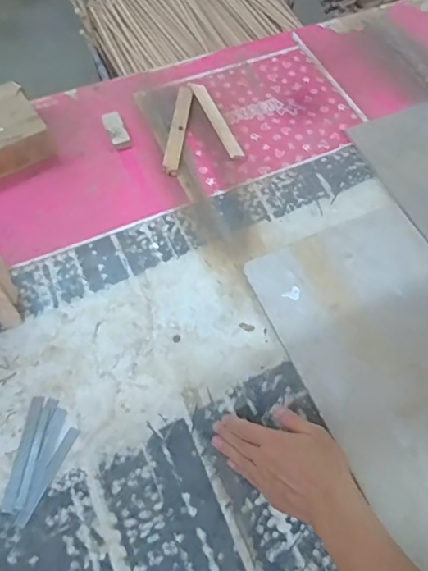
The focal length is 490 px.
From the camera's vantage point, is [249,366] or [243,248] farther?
[243,248]

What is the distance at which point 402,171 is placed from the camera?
85.5 cm

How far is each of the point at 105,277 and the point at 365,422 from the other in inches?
17.09

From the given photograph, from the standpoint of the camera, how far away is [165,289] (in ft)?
2.519

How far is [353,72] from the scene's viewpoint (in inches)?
38.65

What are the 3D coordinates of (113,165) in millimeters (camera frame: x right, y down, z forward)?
(-180, -219, 881)

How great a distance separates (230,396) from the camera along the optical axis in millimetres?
688

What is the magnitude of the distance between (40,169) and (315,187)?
0.489 meters

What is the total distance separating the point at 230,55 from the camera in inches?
40.36

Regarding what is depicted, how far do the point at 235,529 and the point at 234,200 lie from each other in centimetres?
49.1

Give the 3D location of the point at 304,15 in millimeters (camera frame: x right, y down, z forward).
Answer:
(294, -882, 1484)

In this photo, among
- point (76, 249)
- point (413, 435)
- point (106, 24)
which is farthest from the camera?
point (106, 24)

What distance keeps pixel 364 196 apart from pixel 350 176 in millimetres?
52

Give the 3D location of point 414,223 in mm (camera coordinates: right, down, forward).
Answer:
(344, -106, 799)

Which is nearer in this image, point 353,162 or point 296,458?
point 296,458

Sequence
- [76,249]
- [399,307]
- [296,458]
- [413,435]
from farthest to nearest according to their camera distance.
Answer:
[76,249]
[399,307]
[413,435]
[296,458]

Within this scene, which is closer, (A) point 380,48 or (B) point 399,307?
(B) point 399,307

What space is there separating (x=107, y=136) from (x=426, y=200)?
59.3cm

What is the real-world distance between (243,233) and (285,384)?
0.259 m

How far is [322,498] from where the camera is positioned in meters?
0.523

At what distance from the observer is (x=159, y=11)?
4.596 feet

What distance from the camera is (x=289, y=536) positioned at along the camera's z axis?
611 millimetres

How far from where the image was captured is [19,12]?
2.137 metres
